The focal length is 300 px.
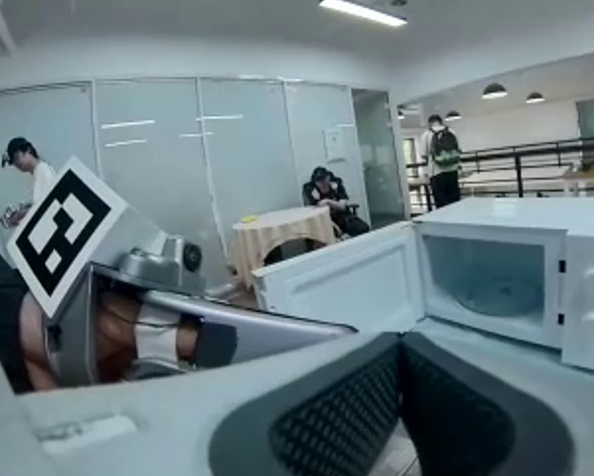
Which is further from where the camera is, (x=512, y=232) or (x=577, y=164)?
(x=577, y=164)

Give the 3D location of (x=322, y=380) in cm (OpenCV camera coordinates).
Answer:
(0.5, 3.9, 8.1)

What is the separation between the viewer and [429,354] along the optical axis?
0.289 feet

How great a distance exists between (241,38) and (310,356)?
4036mm

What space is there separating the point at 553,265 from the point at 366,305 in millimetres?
356

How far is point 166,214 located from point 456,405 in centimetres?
334.4

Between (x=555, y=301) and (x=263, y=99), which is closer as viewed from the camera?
(x=555, y=301)

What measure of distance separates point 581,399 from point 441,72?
4.801m

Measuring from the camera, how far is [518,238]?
0.409 meters

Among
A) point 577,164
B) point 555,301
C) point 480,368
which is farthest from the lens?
point 577,164

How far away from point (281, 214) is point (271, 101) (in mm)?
1449

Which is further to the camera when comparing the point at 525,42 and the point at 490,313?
the point at 525,42

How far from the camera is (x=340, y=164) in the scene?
4048mm

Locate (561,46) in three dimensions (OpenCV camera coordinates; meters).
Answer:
(2.977, -2.248, 2.091)

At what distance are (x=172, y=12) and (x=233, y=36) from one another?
29.62 inches

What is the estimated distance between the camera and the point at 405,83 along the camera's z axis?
4.238 m

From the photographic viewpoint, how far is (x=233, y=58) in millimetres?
3253

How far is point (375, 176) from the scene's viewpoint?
4.584 m

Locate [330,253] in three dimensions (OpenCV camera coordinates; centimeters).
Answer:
(5.7, 2.8, 52.8)

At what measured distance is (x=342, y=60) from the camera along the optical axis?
392.0cm

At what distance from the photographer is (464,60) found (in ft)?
10.625

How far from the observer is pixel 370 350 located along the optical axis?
0.315ft

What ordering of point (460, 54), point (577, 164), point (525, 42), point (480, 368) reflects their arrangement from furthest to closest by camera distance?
point (460, 54) → point (525, 42) → point (577, 164) → point (480, 368)
